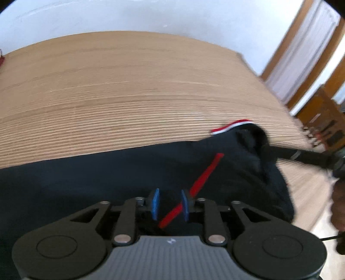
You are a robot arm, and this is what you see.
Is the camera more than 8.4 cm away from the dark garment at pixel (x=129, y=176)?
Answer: yes
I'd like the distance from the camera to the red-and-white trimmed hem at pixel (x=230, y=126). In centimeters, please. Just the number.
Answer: 31.2
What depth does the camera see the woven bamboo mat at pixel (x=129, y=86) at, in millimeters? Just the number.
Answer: 326
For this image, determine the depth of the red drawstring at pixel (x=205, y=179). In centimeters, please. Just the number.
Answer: 22.9
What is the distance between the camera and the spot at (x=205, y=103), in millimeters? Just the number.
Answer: 359
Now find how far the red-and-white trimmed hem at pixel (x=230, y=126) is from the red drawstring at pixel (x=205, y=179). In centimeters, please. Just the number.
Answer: 14.3
